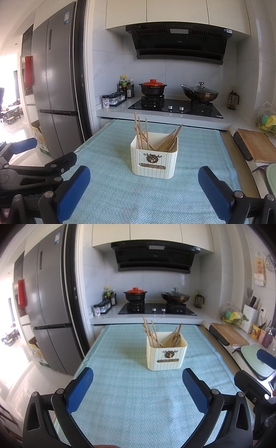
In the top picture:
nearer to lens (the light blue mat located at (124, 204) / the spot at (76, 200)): the spot at (76, 200)
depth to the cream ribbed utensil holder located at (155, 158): 40.2 cm
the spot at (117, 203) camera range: 32.7 cm
